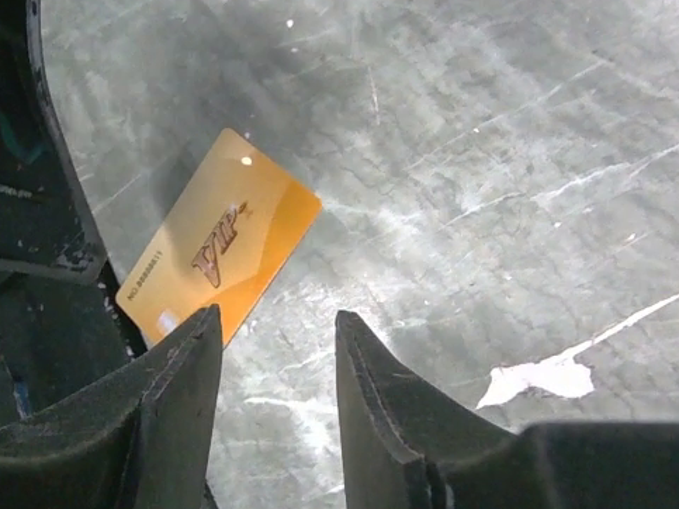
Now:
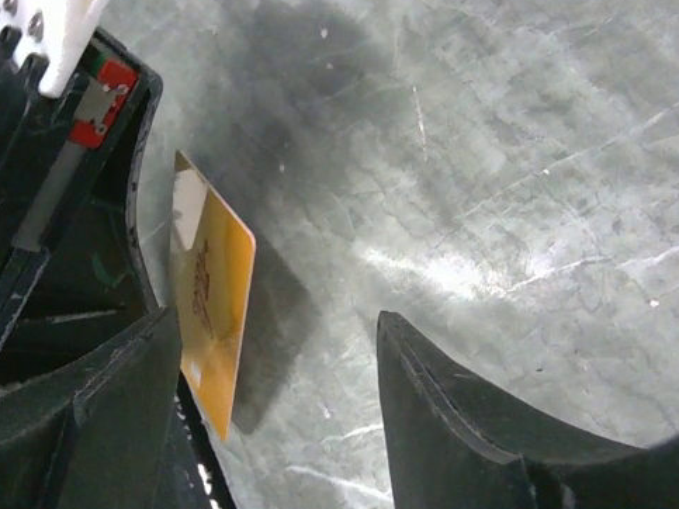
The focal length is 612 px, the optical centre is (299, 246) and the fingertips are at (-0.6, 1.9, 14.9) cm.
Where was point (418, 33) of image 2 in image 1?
[372, 25]
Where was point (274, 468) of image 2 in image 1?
[232, 403]
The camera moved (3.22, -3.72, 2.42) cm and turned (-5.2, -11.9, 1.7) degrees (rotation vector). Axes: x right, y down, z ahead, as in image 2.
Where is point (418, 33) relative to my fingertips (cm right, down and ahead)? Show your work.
Same point in image 1: (372, 25)
Lens distortion: small
Without the rotation = (372, 25) rotated by (5.2, 11.9, -1.7) degrees = (504, -57)
Disparity in y = -57 − 33 = -90 px
Pixels from centre = -57 − 246 = -303 px
Depth = (focal length × move down − pixels from centre × move ahead) / disparity = (612 × (-3.72) − (-303) × 2.42) / (-90) = (-2276.64 − (-733.26)) / (-90) = -1543.38 / (-90) = 17.1 cm
Right of the camera = (x − centre x) × depth / focal length = (418 − 299) × 17.1 / 612 = 3.3 cm
Down from the camera = (y − centre y) × depth / focal length = (33 − 246) × 17.1 / 612 = -6.0 cm
From the fingertips = (right, down, depth) − fingertips = (3.3, -6.0, 17.1) − (-0.6, 1.9, 14.9) = (3.9, -7.9, 2.2) cm
If I closed now, would that point be between the fingertips? no
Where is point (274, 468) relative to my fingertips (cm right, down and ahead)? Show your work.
Same point in image 1: (232, 403)
Lens distortion: small
Without the rotation = (232, 403) rotated by (5.2, 11.9, -1.7) degrees = (363, 345)
Disparity in y = 345 − 468 = -123 px
Pixels from centre = 345 − 246 = 99 px
Depth = (focal length × move down − pixels from centre × move ahead) / disparity = (612 × (-3.72) − 99 × 2.42) / (-123) = (-2276.64 − 239.58) / (-123) = -2516.22 / (-123) = 20.5 cm
Right of the camera = (x − centre x) × depth / focal length = (274 − 299) × 20.5 / 612 = -0.8 cm
Down from the camera = (y − centre y) × depth / focal length = (468 − 246) × 20.5 / 612 = 7.4 cm
From the fingertips = (right, down, depth) − fingertips = (-0.8, 7.4, 20.5) − (-0.6, 1.9, 14.9) = (-0.2, 5.5, 5.6) cm
If I closed now, would that point be between the fingertips? no
